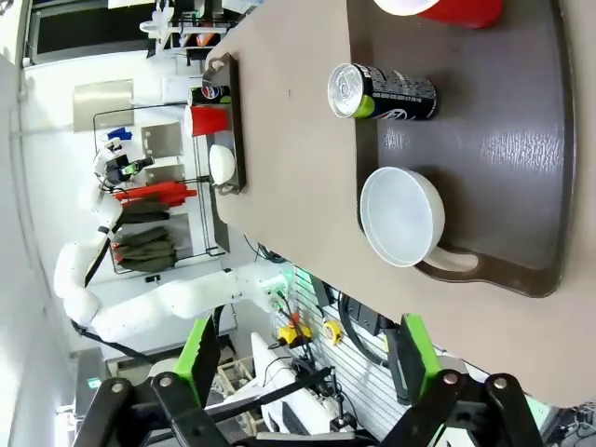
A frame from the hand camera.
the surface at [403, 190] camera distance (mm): 407
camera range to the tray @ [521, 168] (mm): 267
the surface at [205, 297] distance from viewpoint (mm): 1033
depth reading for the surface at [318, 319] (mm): 995
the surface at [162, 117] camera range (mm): 3725
